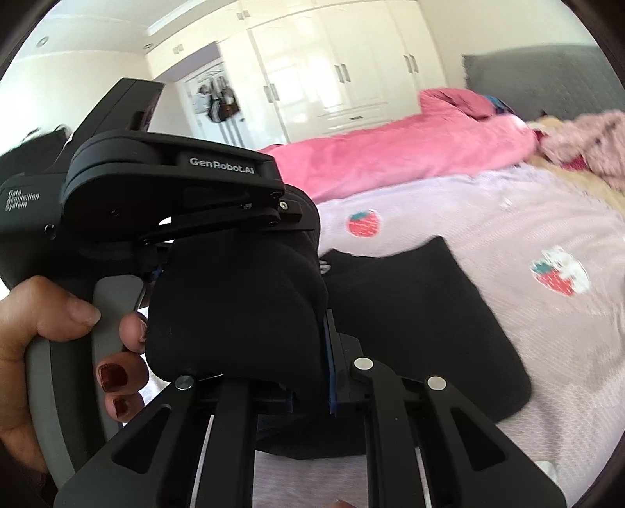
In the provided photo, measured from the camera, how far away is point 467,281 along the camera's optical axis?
21.6 cm

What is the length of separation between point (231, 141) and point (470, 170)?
331.8 centimetres

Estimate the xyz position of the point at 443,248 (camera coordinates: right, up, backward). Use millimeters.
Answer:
(161, 10, -260)

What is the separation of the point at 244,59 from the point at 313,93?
2.989ft

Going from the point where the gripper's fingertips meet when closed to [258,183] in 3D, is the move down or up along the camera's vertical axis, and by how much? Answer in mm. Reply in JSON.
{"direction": "up", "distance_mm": 63}

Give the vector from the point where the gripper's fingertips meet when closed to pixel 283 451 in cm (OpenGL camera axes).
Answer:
(-2.1, -10.6, -0.3)

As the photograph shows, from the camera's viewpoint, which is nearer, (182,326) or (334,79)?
(182,326)

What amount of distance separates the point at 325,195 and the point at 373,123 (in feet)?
7.57

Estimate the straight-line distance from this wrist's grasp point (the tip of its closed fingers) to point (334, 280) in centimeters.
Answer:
16.4

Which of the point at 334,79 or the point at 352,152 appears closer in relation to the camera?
the point at 352,152

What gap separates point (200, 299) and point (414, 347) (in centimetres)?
17.0

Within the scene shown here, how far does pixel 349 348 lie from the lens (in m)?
0.09

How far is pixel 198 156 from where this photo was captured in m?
0.07

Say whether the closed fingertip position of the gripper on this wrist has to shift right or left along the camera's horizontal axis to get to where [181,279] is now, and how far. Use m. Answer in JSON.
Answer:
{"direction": "left", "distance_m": 0.051}

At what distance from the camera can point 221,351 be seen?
70 mm

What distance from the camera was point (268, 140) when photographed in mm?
2468

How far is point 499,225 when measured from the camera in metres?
0.28

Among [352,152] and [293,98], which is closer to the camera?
[352,152]

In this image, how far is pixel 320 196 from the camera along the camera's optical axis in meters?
0.52

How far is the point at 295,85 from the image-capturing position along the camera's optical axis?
6.888ft

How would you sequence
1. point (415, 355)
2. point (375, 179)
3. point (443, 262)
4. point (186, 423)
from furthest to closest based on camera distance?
point (375, 179) > point (443, 262) > point (415, 355) > point (186, 423)

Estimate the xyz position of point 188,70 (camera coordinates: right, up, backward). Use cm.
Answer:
(-169.6, 258.1, -223.8)

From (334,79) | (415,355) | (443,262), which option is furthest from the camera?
(334,79)

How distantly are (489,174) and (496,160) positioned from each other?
6.2 cm

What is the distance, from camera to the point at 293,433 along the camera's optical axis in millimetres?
141

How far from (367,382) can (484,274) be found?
24.2 centimetres

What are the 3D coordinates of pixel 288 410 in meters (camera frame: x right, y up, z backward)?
(-0.007, -0.052, -0.069)
